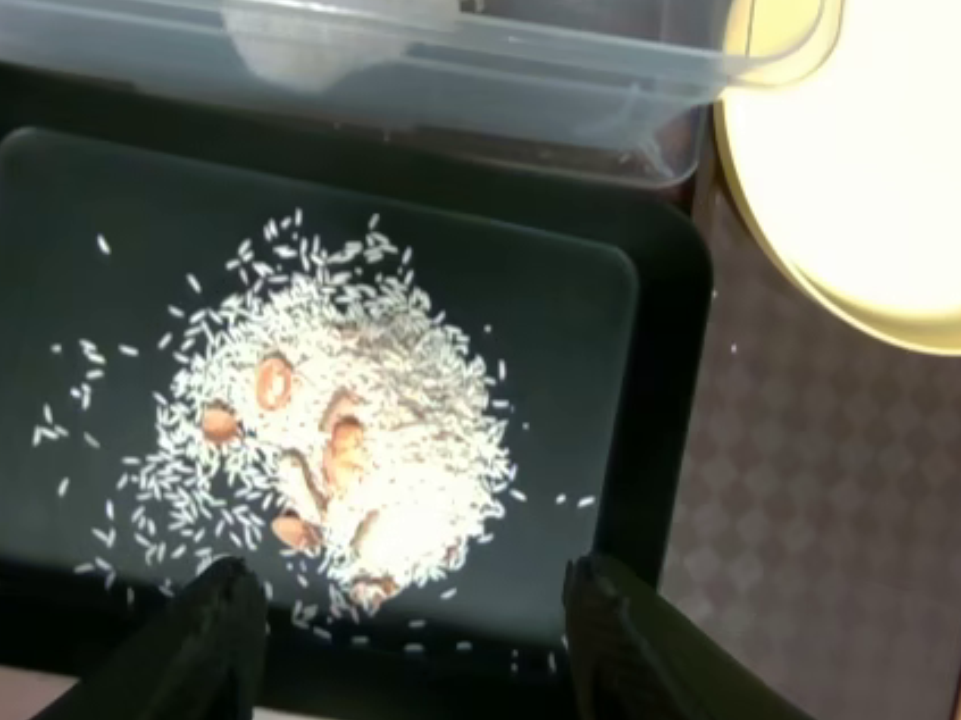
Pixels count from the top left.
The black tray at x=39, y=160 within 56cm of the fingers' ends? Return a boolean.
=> true
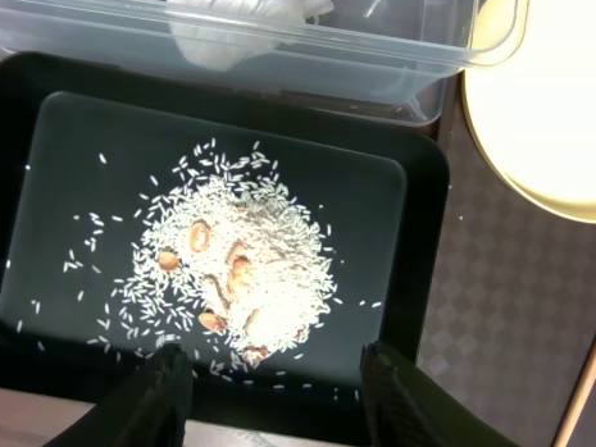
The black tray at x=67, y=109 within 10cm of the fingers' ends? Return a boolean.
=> false
